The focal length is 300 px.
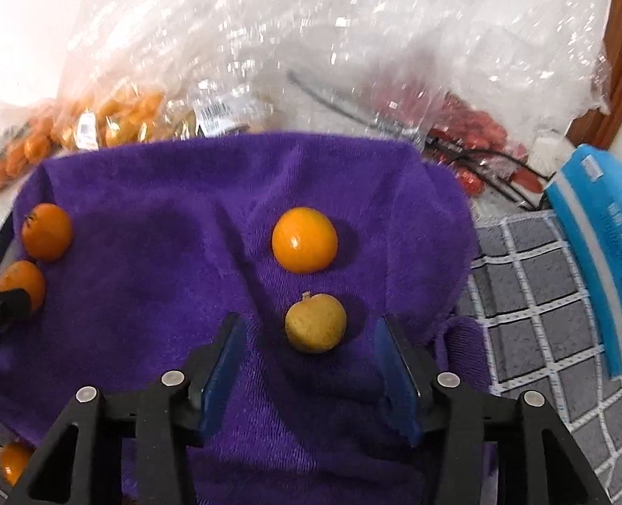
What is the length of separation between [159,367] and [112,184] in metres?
0.151

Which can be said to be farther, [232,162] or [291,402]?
[232,162]

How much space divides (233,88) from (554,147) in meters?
0.349

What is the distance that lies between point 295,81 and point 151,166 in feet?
0.400

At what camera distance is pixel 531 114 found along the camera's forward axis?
9.08 inches

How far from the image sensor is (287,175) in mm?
181

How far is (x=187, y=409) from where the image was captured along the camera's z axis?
6.7cm

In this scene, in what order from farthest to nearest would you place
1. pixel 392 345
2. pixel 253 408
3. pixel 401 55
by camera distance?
1. pixel 401 55
2. pixel 253 408
3. pixel 392 345

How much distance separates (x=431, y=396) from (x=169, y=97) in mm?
248

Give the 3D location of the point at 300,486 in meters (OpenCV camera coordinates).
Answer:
(-0.005, 0.098, 0.100)

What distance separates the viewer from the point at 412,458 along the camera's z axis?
0.101 metres

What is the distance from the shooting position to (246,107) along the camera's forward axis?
8.20 inches

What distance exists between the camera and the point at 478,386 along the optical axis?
0.322 feet

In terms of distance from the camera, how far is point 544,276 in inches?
6.08

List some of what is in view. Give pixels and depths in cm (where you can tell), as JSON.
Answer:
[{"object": "small yellow fruit", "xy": [316, 323], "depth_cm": 12.9}, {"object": "blue packet", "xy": [621, 263]}, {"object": "glossy orange fruit", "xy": [305, 239], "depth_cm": 14.9}]

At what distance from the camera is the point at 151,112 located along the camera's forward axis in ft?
0.771

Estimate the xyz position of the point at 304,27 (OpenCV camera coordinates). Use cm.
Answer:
(-0.4, -13.9, 15.1)

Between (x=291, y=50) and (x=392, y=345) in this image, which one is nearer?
(x=392, y=345)
